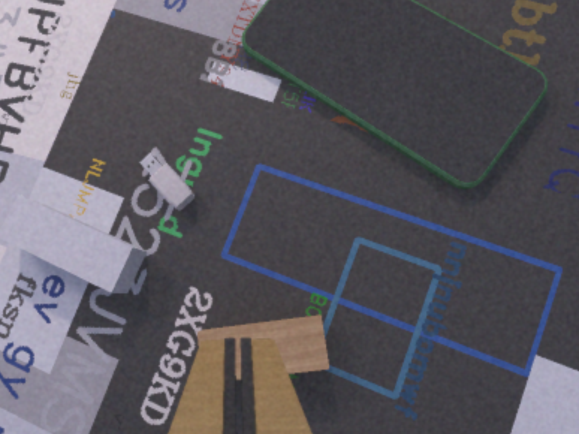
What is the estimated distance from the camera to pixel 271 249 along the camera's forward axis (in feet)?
0.92

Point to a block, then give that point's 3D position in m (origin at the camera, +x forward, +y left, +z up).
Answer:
(289, 337), at (0.252, 0.001, -0.059)

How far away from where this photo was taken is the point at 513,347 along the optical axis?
0.27 meters

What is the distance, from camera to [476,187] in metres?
0.28

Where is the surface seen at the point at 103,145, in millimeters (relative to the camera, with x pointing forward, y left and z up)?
(295, 111, 42)

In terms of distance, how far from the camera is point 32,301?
0.28 meters

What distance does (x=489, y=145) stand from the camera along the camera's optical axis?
27.4 cm

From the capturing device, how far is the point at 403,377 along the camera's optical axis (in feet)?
0.87

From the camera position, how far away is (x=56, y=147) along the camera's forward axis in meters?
0.30

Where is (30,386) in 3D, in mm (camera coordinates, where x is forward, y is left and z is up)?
(274, 146, -96)

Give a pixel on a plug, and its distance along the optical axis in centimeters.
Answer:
[168,183], 27.7 centimeters

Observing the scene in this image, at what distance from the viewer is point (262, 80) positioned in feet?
0.97

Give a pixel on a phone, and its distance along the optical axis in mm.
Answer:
(395, 68), 284 mm
